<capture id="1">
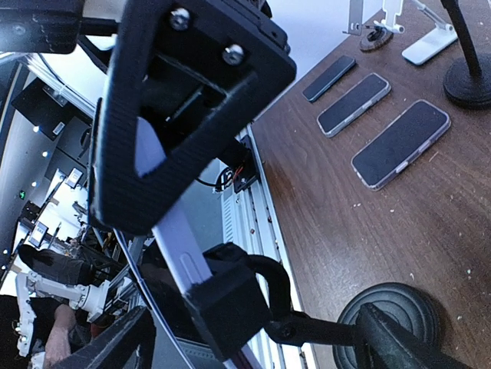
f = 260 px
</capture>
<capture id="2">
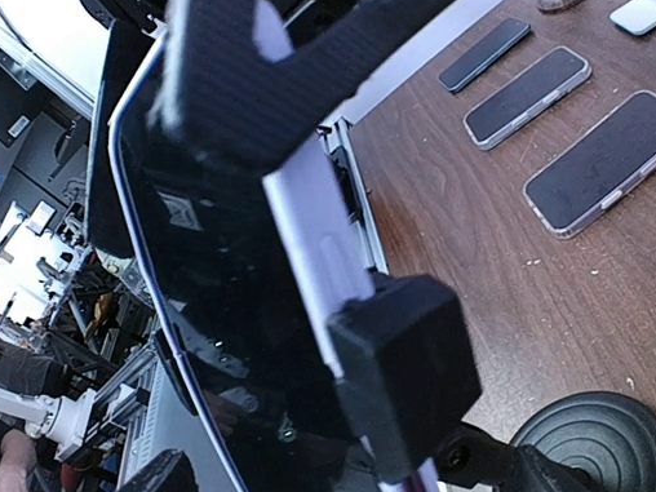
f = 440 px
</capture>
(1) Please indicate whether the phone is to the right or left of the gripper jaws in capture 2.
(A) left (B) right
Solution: B
